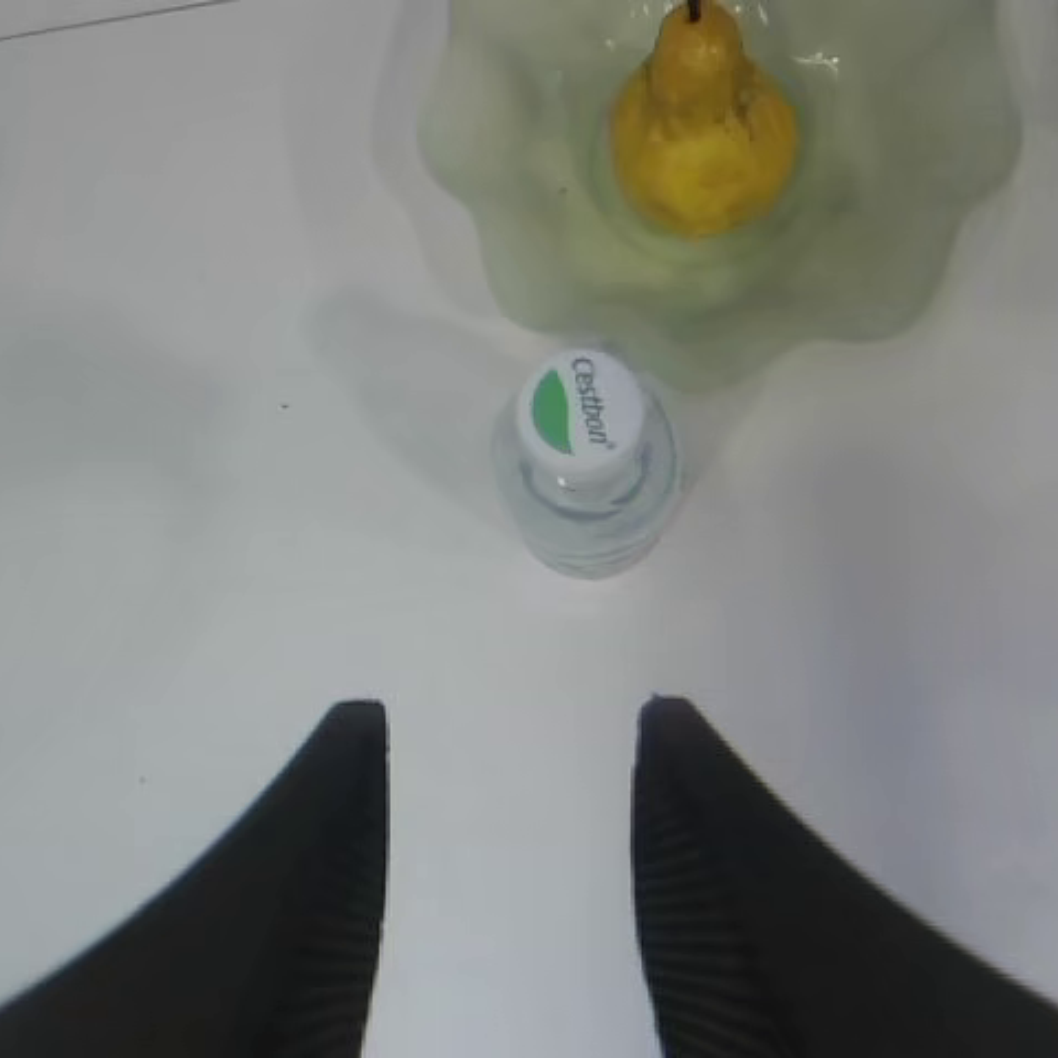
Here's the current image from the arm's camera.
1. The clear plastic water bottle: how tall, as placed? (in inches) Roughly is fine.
7 in
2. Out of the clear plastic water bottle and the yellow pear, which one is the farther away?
the yellow pear
